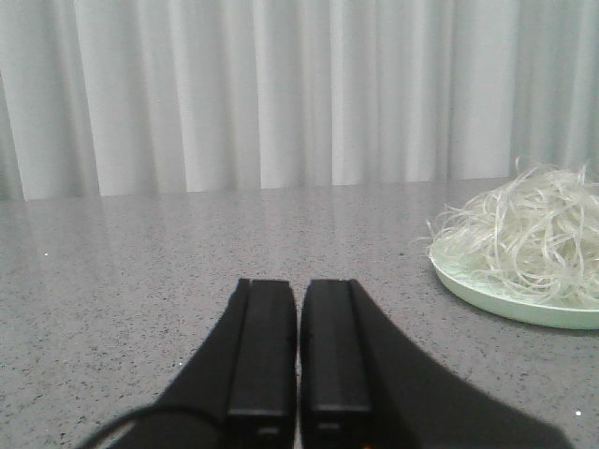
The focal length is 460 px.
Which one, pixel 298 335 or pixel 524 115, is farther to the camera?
pixel 524 115

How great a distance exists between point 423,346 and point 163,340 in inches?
7.31

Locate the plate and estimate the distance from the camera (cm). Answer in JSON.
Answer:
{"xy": [524, 310], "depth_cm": 32.1}

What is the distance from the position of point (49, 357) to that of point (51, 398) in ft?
0.174

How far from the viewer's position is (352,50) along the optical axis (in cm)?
74.8

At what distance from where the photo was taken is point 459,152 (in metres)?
0.813

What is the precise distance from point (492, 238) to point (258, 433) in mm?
343

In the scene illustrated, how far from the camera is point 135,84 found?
77.6cm

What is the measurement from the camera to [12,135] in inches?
30.64

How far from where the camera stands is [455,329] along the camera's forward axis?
0.330 m

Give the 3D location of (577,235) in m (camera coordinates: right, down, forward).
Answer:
(0.201, 0.023, 0.336)

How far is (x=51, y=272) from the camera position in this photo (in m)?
0.480

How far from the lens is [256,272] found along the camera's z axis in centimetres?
44.8

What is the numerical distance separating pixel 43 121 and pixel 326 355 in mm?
844

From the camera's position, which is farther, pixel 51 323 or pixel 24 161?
pixel 24 161

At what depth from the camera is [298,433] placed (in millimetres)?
154

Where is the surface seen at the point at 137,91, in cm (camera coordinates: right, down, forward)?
(-27.5, -19.0, 77.9)

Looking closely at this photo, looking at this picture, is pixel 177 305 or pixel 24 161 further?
pixel 24 161
